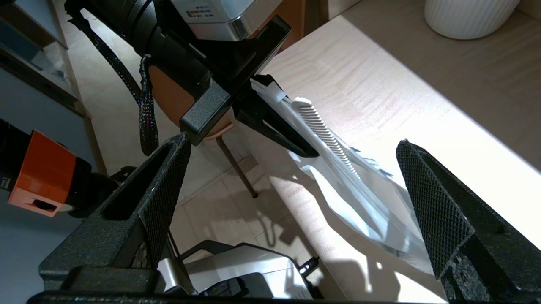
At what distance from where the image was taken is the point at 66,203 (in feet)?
1.381

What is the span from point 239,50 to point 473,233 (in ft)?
0.527

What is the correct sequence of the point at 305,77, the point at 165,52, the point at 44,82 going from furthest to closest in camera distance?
the point at 44,82
the point at 305,77
the point at 165,52

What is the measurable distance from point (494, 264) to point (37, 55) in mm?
2662

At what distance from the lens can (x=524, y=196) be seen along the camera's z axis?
0.247 m

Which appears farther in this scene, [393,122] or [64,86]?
[64,86]

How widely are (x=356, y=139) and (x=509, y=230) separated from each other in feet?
0.791

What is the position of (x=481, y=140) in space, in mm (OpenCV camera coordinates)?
(215, -10, 276)

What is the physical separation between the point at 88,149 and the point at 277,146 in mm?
1488

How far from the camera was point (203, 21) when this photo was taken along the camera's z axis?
0.402 feet

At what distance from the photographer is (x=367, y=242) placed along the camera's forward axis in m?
0.262

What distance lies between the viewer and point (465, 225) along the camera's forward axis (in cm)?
7.4

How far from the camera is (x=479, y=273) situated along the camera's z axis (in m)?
0.068

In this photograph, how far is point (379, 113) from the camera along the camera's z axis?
0.314 metres

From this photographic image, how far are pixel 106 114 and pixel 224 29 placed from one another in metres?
1.809

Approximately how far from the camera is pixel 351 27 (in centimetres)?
37.7

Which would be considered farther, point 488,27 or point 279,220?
point 279,220

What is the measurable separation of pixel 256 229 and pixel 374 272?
889 mm

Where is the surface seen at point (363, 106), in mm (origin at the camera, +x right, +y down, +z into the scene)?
(108, -53, 322)

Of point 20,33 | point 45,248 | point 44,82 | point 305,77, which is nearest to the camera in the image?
point 305,77

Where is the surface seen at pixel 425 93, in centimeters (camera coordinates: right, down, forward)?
(17.6, -6.5, 31.1)

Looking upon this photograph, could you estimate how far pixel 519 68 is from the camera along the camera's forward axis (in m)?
0.298

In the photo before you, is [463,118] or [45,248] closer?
[463,118]
